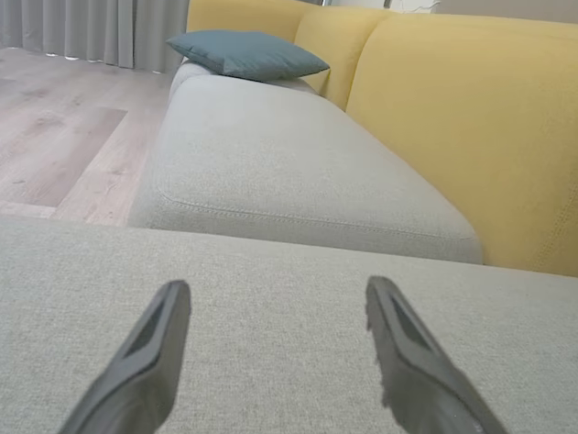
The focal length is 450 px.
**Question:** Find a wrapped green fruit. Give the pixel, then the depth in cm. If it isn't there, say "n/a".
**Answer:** n/a

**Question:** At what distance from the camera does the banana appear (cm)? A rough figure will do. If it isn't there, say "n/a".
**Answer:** n/a

**Question:** What is the distance between the camera and pixel (318, 255) (cm)? A rough figure will do.
**Answer:** approx. 47 centimetres

**Question:** Please tell me the depth of the blue pillow as seen from the camera. Measure in cm. A rough figure will do. If it isn't there, say "n/a".
**Answer:** approx. 168 centimetres

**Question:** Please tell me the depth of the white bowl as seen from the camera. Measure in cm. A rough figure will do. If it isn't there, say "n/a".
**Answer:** n/a

